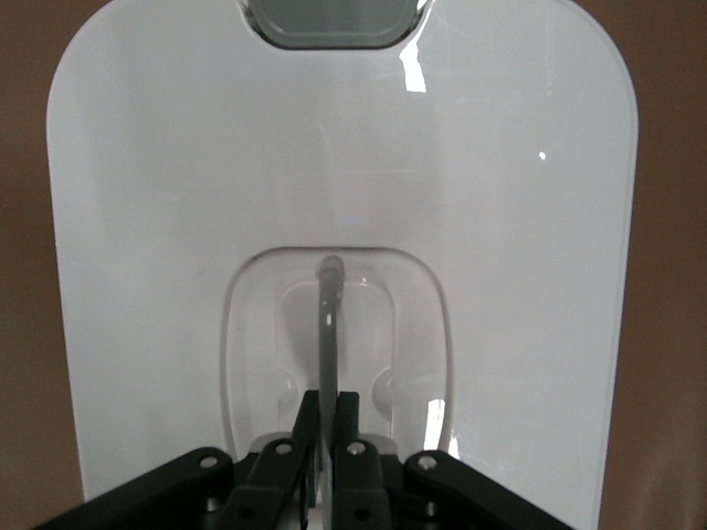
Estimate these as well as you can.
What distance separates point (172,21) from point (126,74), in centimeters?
2.6 cm

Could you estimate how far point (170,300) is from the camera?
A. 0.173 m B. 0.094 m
A. 0.173 m

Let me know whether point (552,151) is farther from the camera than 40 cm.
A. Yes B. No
B. No

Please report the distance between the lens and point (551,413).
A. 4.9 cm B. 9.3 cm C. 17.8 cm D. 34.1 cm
C. 17.8 cm

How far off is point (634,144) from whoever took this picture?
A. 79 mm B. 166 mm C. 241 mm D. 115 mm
B. 166 mm

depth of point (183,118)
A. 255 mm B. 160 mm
B. 160 mm

